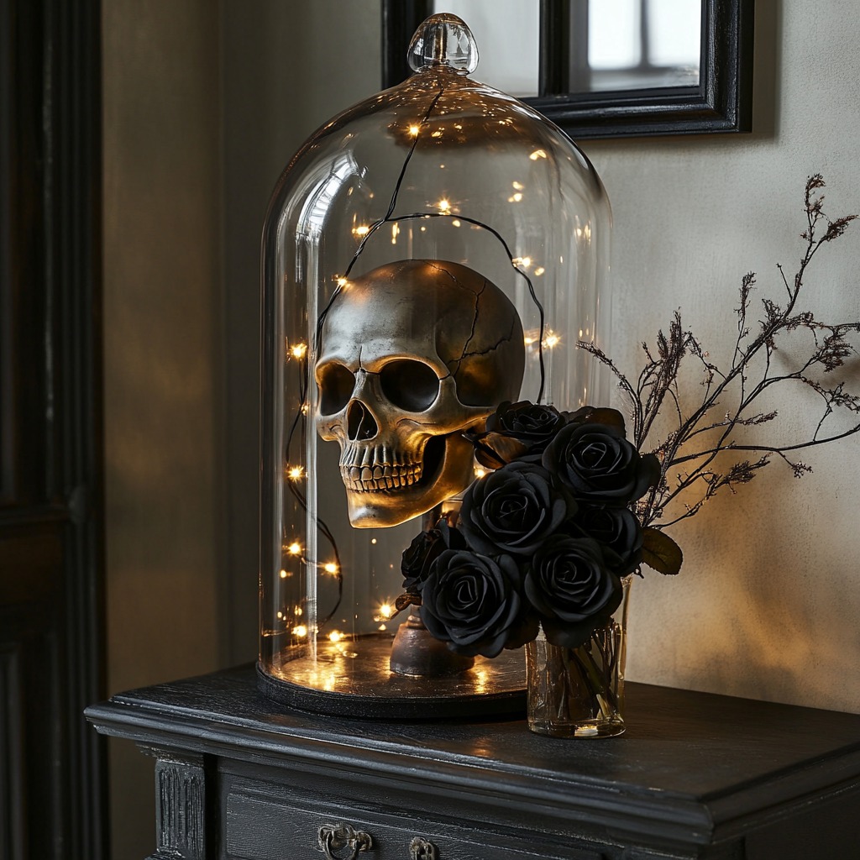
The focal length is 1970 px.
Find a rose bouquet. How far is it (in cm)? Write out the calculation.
Pixel: (533, 532)
Endpoints: (448, 646), (621, 416)
Size in pixels = √((621 − 448)² + (646 − 416)²) = 288 px
Physical size ≈ 18.4 cm
Depth = focal length × physical size ÷ size in pixels = 1970 × 18.4 ÷ 288 = 125.9 cm
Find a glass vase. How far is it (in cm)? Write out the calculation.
Pixel: (579, 682)
Endpoints: (549, 733), (629, 577)
Size in pixels = √((629 − 549)² + (733 − 577)²) = 175 px
Physical size ≈ 11.7 cm
Depth = focal length × physical size ÷ size in pixels = 1970 × 11.7 ÷ 175 = 131.7 cm
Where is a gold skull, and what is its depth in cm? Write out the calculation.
Pixel: (413, 384)
Endpoints: (371, 526), (449, 262)
Size in pixels = √((449 − 371)² + (526 − 262)²) = 275 px
Physical size ≈ 19.5 cm
Depth = focal length × physical size ÷ size in pixels = 1970 × 19.5 ÷ 275 = 139.7 cm
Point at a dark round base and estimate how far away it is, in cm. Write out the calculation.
Pixel: (394, 690)
Endpoints: (257, 678), (523, 690)
Size in pixels = √((523 − 257)² + (690 − 678)²) = 266 px
Physical size ≈ 18.8 cm
Depth = focal length × physical size ÷ size in pixels = 1970 × 18.8 ÷ 266 = 139.2 cm
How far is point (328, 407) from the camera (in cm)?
143.8
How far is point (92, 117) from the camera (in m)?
1.671
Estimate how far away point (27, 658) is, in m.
1.665
